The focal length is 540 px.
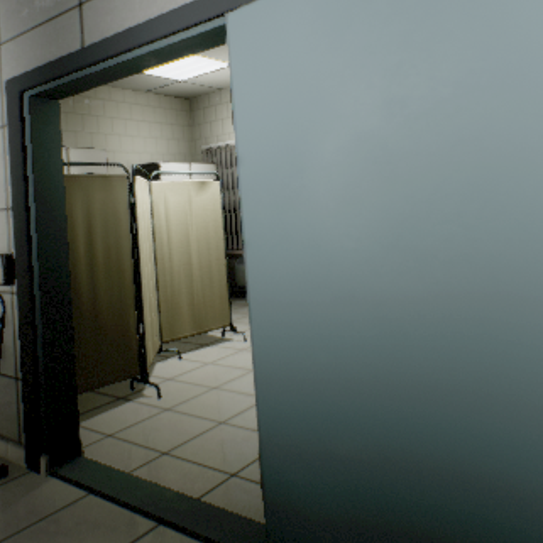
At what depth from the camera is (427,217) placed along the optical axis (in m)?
1.50

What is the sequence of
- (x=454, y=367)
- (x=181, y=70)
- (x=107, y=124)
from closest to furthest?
(x=454, y=367) < (x=181, y=70) < (x=107, y=124)

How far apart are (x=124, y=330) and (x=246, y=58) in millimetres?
2769

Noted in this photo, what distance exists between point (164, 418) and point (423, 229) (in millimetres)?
2740

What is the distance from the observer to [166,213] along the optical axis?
517cm

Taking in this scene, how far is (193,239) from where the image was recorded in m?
5.43

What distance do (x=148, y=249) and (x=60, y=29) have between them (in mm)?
2395

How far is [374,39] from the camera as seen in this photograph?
1504mm

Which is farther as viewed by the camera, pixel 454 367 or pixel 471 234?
pixel 454 367

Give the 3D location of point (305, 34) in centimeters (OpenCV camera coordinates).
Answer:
(11, -76, 165)

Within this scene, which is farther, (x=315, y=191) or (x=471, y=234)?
(x=315, y=191)

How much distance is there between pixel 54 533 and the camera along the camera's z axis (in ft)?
8.20

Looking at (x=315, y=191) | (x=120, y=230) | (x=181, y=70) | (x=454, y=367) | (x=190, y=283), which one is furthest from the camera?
(x=181, y=70)

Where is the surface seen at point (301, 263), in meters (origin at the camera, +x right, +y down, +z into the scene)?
(0.09, -0.04, 1.79)

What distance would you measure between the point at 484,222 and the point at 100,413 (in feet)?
10.7

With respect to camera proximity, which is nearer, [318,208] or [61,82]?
[318,208]

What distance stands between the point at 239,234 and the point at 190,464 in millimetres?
5513

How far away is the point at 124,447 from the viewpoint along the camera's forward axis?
3.35 m

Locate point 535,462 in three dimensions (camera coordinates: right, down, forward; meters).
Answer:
(0.62, 0.43, 1.43)

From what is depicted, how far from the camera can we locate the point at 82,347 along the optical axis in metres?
3.84

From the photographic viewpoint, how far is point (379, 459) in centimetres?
172

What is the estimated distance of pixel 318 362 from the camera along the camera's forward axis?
181 centimetres

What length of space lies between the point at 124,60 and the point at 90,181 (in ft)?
5.50
